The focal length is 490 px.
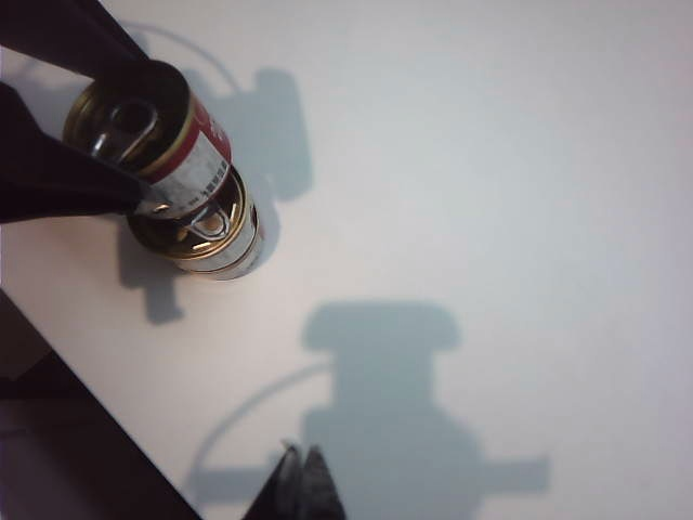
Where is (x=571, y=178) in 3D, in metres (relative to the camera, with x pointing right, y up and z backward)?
(0.141, 0.052, -0.318)

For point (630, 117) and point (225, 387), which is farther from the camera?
point (630, 117)

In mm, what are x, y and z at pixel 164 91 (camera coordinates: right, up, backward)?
(-70, 62, -182)

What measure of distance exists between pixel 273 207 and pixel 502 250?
0.474 ft

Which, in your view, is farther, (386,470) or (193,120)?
(386,470)

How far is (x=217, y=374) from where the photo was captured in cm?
28.2

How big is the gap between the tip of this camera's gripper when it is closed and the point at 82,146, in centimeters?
14.6

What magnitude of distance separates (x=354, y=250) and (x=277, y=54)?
136 mm

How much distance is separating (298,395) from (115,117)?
174 millimetres

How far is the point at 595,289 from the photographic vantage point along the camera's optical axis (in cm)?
30.8

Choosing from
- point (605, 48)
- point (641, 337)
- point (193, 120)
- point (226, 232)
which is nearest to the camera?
point (193, 120)

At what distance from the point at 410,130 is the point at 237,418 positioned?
0.667 feet

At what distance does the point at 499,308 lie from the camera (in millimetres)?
301

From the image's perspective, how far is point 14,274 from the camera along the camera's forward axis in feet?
0.925

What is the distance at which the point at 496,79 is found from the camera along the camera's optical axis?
0.325 m

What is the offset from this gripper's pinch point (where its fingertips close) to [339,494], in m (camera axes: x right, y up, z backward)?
(0.002, -0.095, -0.181)

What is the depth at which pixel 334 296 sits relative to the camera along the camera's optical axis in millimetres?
294

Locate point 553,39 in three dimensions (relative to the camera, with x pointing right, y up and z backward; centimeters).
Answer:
(13.5, 14.7, -33.3)

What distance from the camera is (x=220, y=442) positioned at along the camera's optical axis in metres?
0.276

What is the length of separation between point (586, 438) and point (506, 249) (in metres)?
0.120

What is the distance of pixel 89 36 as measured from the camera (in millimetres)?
182

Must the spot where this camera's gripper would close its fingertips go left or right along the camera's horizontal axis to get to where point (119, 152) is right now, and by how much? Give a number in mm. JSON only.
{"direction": "left", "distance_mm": 76}

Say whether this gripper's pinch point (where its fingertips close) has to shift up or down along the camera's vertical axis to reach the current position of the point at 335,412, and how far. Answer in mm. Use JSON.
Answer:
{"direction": "down", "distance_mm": 51}

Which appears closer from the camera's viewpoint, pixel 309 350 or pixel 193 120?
pixel 193 120

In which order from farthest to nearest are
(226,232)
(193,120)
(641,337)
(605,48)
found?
1. (605,48)
2. (641,337)
3. (226,232)
4. (193,120)

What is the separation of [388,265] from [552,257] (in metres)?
0.104

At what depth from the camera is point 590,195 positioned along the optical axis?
317 millimetres
